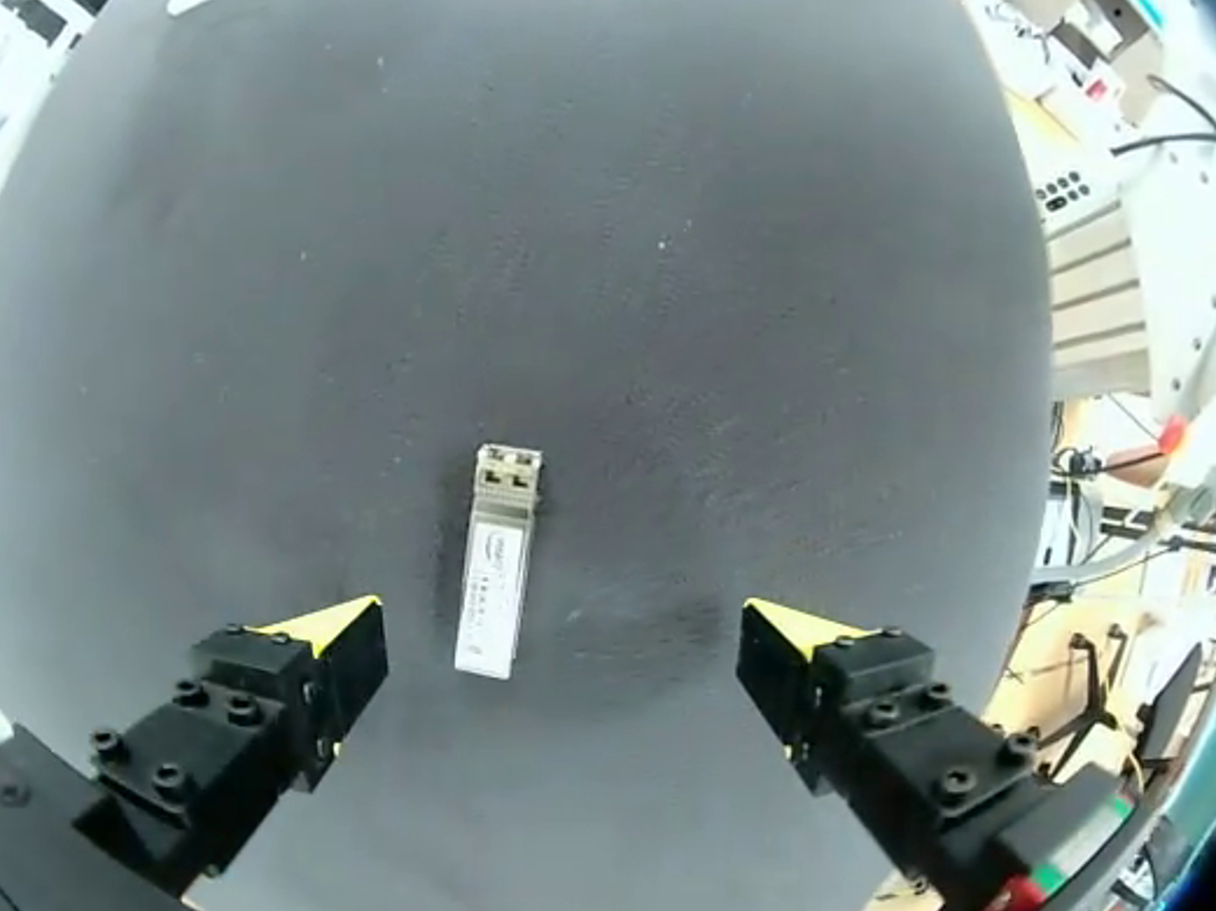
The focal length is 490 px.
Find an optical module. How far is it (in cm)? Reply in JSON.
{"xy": [498, 559], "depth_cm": 10.7}
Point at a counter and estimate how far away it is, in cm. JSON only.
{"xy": [491, 209], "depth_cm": 12.2}
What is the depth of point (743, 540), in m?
0.113
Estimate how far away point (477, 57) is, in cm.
12.6
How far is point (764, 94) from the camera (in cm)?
11.9
